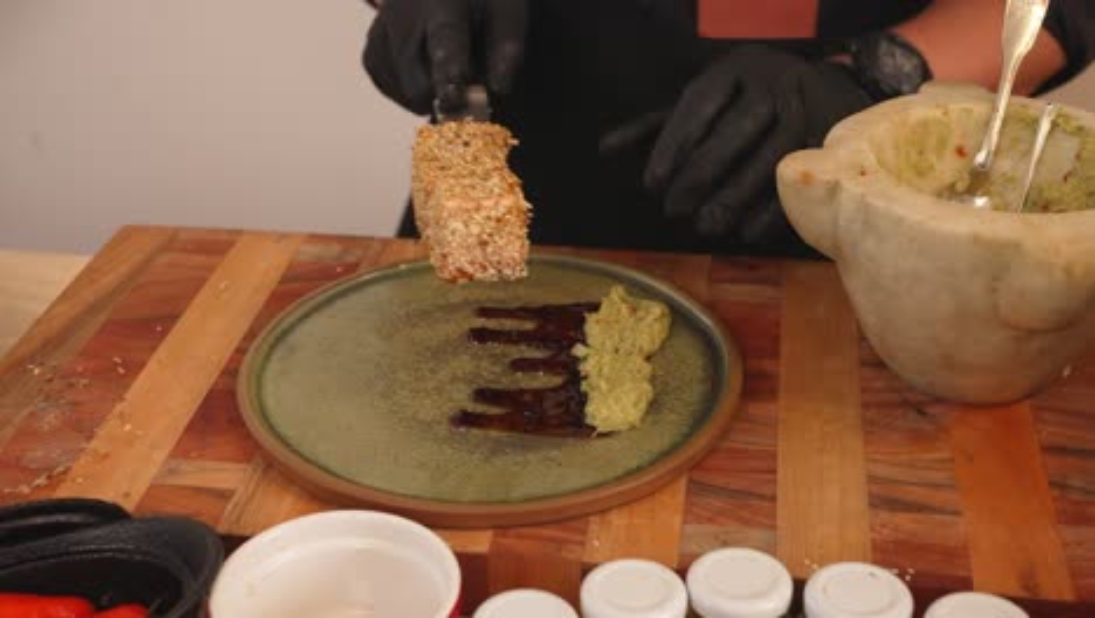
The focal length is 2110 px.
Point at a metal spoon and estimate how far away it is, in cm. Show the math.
Pixel: (1037, 153)
Opposite edges: (1018, 211), (1051, 104)
Size in the image = sqrt((1051 - 1018)**2 + (211 - 104)**2) = 112 px
Physical size ~ 6.1 cm
Distance = focal length * physical size / size in the image = 2110 * 6.1 / 112 = 114.9 cm
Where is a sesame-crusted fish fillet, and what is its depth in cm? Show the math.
Pixel: (469, 202)
Opposite edges: (450, 122), (490, 279)
Size in the image = sqrt((490 - 450)**2 + (279 - 122)**2) = 162 px
Physical size ~ 9.2 cm
Distance = focal length * physical size / size in the image = 2110 * 9.2 / 162 = 119.8 cm
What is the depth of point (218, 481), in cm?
110.4
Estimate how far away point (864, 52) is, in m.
1.256
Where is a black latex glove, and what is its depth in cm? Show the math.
Pixel: (745, 139)
Opposite edges: (675, 218), (815, 62)
Size in the image = sqrt((815 - 675)**2 + (218 - 62)**2) = 210 px
Physical size ~ 12.0 cm
Distance = focal length * physical size / size in the image = 2110 * 12.0 / 210 = 120.6 cm
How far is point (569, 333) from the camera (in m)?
1.193
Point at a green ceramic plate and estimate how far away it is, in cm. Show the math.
Pixel: (427, 368)
Opposite edges: (239, 392), (735, 406)
Size in the image = sqrt((735 - 239)**2 + (406 - 392)**2) = 496 px
Physical size ~ 26.8 cm
Distance = focal length * physical size / size in the image = 2110 * 26.8 / 496 = 114.0 cm
